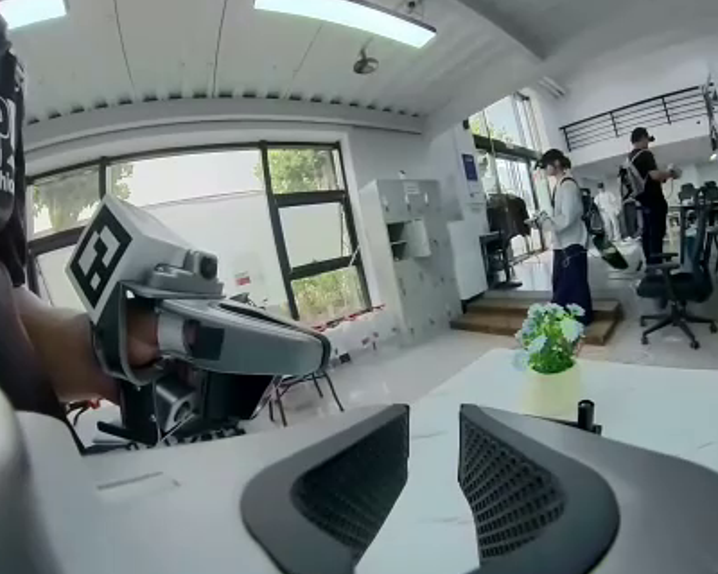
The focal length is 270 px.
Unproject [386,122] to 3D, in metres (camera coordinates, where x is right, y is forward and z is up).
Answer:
(0.264, 3.142, 2.090)

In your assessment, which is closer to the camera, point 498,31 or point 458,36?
point 498,31

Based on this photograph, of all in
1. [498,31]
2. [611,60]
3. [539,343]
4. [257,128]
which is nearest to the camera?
[539,343]

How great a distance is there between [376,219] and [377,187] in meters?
0.345

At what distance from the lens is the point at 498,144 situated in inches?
160.13

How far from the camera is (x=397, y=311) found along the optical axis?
9.715 feet

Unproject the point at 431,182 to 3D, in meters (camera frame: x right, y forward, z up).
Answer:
(0.838, 3.064, 1.285)

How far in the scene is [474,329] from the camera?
280.8 cm

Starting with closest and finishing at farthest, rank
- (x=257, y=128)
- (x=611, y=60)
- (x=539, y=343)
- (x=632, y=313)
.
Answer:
1. (x=539, y=343)
2. (x=632, y=313)
3. (x=257, y=128)
4. (x=611, y=60)

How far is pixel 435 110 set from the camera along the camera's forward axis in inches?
124.50

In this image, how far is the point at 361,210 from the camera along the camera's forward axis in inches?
121.77

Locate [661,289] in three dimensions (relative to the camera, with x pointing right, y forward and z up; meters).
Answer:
(2.097, 1.154, -0.042)

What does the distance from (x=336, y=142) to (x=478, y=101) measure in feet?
5.972

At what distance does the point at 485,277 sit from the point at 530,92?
464.8 cm

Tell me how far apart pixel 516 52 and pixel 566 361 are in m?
3.190

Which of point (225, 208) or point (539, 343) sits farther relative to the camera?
point (225, 208)

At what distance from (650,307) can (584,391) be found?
2.465 meters

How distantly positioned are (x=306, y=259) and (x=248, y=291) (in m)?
0.933

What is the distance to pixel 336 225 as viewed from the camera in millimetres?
3372

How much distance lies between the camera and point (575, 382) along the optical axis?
1.106ft

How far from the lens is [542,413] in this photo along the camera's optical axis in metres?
0.359

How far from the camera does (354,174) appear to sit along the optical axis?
10.194 feet
